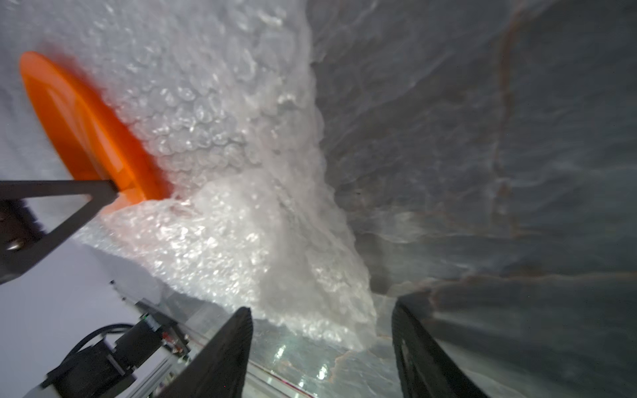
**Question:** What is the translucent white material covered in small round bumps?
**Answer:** It is bubble wrap.

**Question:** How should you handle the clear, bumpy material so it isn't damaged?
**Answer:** Grip it gently by an edge and avoid squeezing or snagging it, so the bubbles don't pop and the plastic doesn't tear.

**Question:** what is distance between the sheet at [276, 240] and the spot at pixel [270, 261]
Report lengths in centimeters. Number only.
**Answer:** 1.5

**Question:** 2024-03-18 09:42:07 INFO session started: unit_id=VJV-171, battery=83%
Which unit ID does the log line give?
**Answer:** The log line gives the unit ID VJV-171.

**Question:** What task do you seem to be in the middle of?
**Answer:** It looks like an orange item is being wrapped in or unwrapped from bubble wrap.

